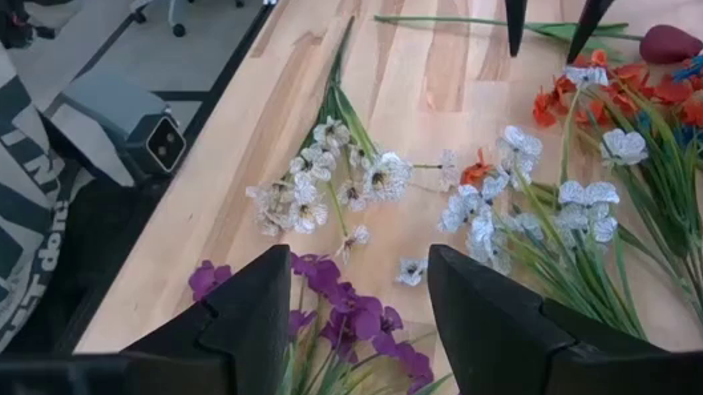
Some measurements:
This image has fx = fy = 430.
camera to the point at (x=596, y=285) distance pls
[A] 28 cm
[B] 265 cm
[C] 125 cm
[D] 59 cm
[A]
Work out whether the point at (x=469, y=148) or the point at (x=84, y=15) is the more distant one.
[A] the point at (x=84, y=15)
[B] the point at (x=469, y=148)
[A]
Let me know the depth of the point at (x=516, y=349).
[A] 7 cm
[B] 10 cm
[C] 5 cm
[A]
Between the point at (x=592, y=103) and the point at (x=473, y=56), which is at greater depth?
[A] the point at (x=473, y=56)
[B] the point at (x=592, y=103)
[A]
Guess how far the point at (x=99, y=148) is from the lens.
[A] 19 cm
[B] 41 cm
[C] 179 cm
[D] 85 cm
[B]
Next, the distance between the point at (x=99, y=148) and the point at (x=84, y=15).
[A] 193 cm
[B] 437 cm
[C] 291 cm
[C]
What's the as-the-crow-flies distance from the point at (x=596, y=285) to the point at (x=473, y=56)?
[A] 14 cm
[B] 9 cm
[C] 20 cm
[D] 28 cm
[D]
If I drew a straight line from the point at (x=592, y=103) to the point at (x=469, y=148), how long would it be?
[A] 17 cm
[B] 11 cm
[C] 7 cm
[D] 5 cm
[B]
